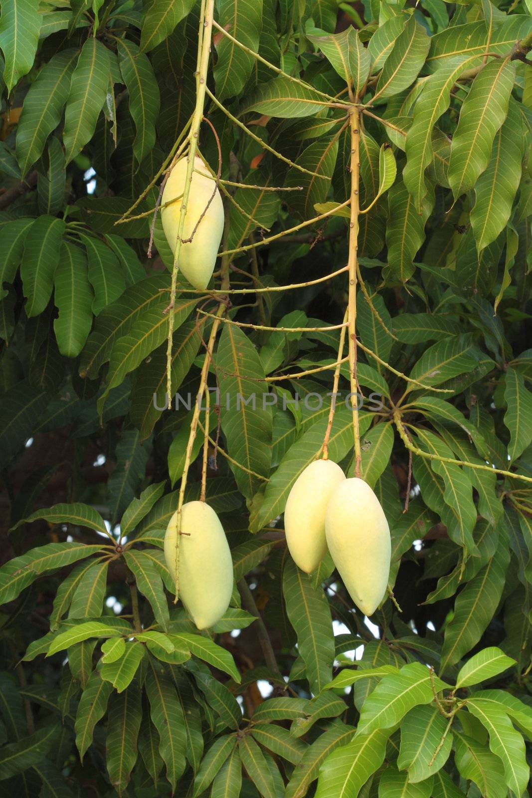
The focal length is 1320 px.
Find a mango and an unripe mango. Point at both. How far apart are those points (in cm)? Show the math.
Mango: at (207, 226), depth ≈ 125.1 cm
Unripe mango: at (359, 542), depth ≈ 113.1 cm
Difference across the image ≈ 31.7 cm
Depth difference = 125.1 - 113.1 = 12.0 cm
Distance = √(difference across the image² + depth difference²) = √(31.7² + 12.0²) = 33.9 cm
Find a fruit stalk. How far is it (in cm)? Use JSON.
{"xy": [353, 284], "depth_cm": 121.7}
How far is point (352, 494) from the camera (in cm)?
113.4
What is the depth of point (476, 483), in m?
1.745
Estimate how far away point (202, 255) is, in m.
1.251
